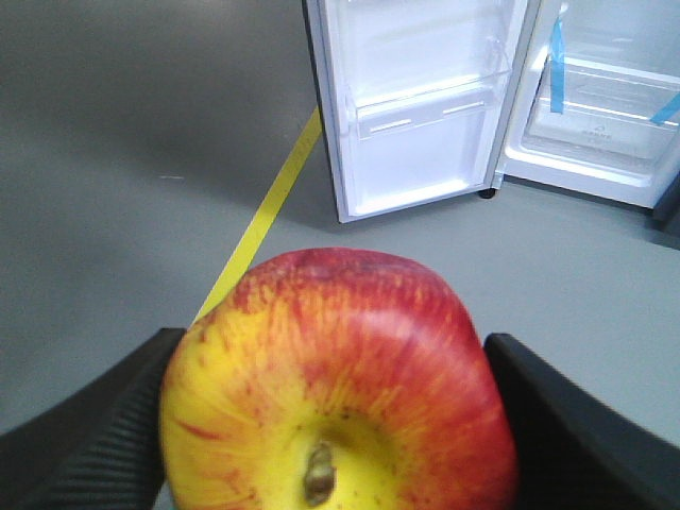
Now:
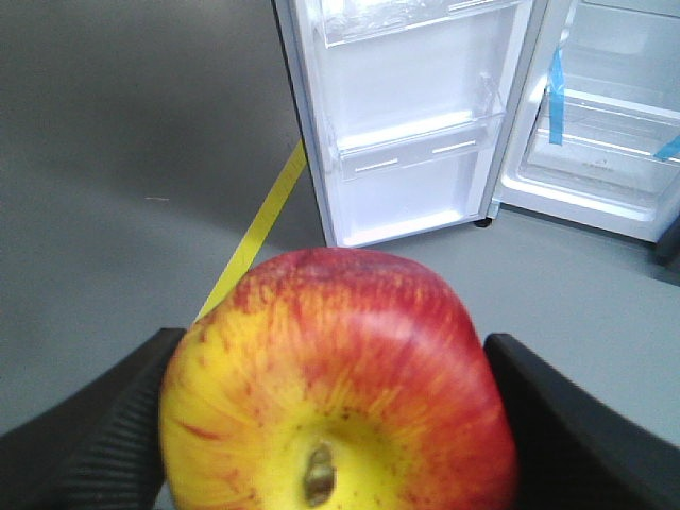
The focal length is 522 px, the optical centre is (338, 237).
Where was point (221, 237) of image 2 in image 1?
[233, 214]
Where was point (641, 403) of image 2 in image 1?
[642, 356]
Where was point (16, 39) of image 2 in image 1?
[28, 31]
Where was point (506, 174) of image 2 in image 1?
[509, 145]
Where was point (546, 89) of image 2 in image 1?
[547, 58]
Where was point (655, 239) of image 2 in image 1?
[651, 205]
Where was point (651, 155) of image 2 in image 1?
[648, 120]
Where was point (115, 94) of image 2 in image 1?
[127, 80]
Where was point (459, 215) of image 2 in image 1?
[465, 184]
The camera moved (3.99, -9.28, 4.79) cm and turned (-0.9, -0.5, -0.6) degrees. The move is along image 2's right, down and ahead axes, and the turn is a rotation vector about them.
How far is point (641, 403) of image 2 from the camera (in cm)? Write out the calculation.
Match in image 1: (642, 356)
Lens distortion: small
Corrected for the turn = (642, 356) rotated by (0.9, 0.5, 0.6) degrees = (646, 351)
Shift in y = 351 - 403 = -52 px
Pixels from centre = 351 - 237 = 114 px
Depth = (focal length * move down - pixels from centre * move ahead) / shift = (522 * (-9.28) - 114 * 4.79) / (-52) = (-4844.16 - 546.06) / (-52) = -5390.22 / (-52) = 103.7 cm
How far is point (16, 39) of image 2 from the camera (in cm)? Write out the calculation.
Match in image 1: (28, 31)
Lens distortion: small
Corrected for the turn = (28, 31) rotated by (0.9, 0.5, 0.6) degrees = (34, 19)
Shift in y = 19 - 39 = -20 px
Pixels from centre = 19 - 237 = -218 px
Depth = (focal length * move down - pixels from centre * move ahead) / shift = (522 * (-9.28) - (-218) * 4.79) / (-20) = (-4844.16 - (-1044.22)) / (-20) = -3799.94 / (-20) = 190.0 cm
